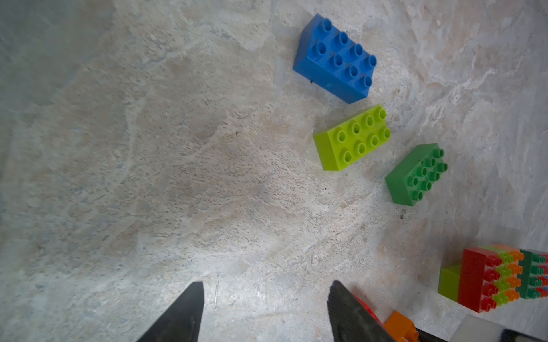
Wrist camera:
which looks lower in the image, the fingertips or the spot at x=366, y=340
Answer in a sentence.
The spot at x=366, y=340 is lower in the image.
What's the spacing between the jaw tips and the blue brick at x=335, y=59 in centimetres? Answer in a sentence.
The blue brick at x=335, y=59 sits 14.9 cm from the gripper's fingertips.
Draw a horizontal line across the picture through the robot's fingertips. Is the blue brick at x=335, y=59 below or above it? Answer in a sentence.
In the picture, the blue brick at x=335, y=59 is above the robot's fingertips.
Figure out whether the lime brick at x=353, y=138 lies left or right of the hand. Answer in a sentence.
Relative to the gripper, the lime brick at x=353, y=138 is on the right.
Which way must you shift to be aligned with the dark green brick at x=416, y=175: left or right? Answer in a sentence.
To bring the tool in line with the dark green brick at x=416, y=175, nudge it right.
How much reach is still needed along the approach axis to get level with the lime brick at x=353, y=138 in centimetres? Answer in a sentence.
For the fingertips to be even with the lime brick at x=353, y=138, the arm must advance 8.6 cm.
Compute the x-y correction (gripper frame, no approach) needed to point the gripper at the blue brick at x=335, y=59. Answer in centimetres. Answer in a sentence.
The in-plane displacement from the gripper axis to the blue brick at x=335, y=59 amounts to 5.1 cm right and 9.8 cm up.
